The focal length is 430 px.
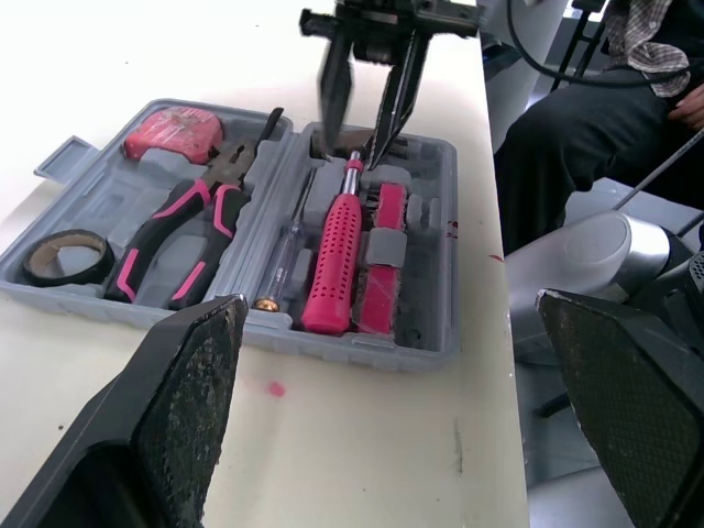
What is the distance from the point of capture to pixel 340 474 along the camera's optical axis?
183mm

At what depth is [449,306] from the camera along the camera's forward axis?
0.23 meters

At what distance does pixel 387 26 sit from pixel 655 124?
0.88 metres

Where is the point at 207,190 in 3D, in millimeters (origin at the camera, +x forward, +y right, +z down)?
(268, -93, -48)

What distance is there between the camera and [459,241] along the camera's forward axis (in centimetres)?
28.3

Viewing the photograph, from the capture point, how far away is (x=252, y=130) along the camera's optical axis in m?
0.32

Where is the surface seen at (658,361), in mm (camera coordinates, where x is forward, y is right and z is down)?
(65, 46, 14)

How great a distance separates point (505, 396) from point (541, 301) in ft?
0.41

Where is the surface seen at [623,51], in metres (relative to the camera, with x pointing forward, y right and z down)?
(0.915, 0.570, -0.465)

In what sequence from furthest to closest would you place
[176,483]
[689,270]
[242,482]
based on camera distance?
[689,270] > [242,482] > [176,483]

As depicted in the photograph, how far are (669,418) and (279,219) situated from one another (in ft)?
0.73

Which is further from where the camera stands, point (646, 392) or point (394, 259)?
point (394, 259)

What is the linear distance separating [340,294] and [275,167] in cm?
11.5

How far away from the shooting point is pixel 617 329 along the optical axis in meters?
0.07

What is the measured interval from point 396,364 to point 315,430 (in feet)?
0.16

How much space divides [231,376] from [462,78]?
435mm

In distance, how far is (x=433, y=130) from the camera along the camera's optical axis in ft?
1.22

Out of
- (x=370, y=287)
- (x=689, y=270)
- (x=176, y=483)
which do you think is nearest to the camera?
(x=176, y=483)

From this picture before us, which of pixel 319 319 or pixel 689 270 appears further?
pixel 689 270

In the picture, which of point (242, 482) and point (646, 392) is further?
point (242, 482)

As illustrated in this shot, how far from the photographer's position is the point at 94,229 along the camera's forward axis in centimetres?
24.4

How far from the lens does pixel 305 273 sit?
0.777 feet

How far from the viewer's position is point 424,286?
24.4 cm
